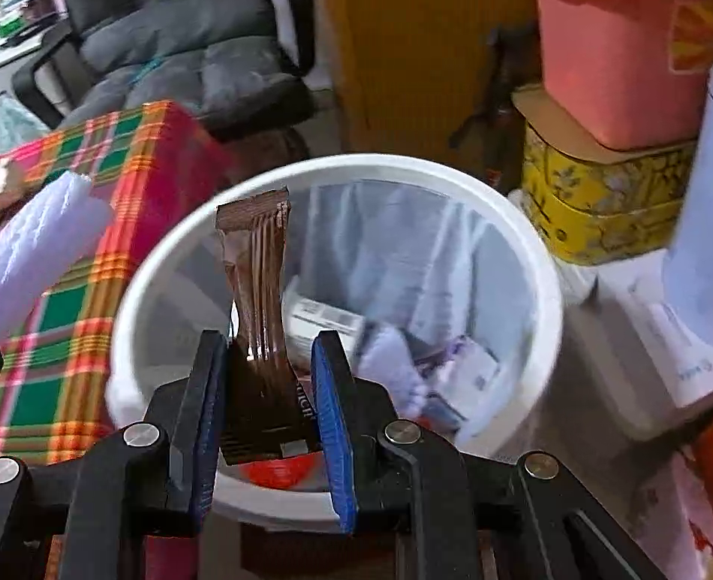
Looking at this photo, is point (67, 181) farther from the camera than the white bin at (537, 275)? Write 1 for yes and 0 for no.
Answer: 0
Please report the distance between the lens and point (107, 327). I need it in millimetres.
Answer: 245 mm.
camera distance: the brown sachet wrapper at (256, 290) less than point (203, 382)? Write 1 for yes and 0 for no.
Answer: 0
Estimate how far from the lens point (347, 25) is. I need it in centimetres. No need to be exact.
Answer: 50 cm.
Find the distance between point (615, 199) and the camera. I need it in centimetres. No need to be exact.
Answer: 48 cm.
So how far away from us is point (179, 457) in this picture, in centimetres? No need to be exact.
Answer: 7 cm.
